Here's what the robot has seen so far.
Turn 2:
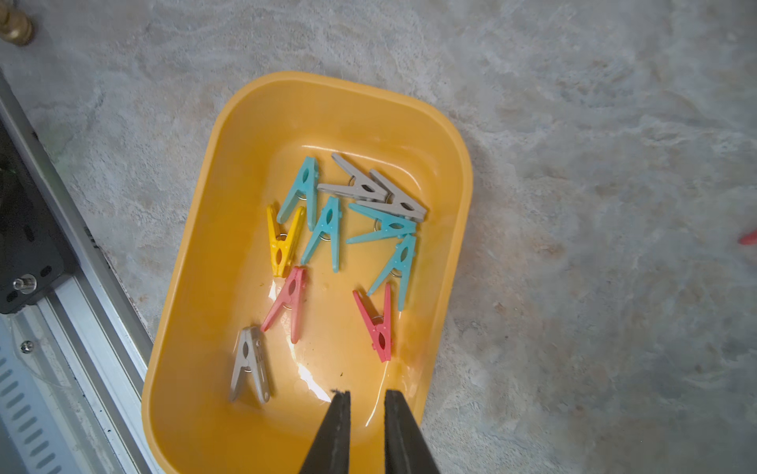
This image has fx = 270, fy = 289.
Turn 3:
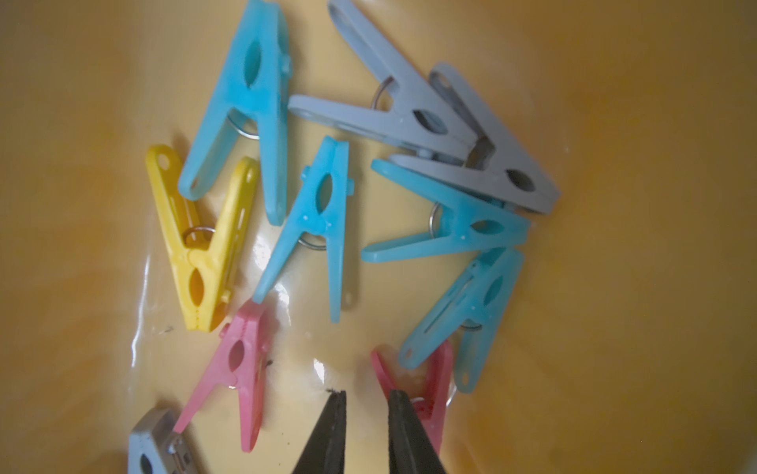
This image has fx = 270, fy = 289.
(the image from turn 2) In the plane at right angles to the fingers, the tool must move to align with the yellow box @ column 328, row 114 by 3 cm to the left and 8 cm up.
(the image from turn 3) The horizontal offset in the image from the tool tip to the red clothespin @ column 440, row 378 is 3 cm to the right.
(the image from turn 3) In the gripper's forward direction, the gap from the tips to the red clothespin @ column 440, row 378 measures 1 cm.
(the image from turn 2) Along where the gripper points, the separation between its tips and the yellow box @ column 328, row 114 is 15 cm.
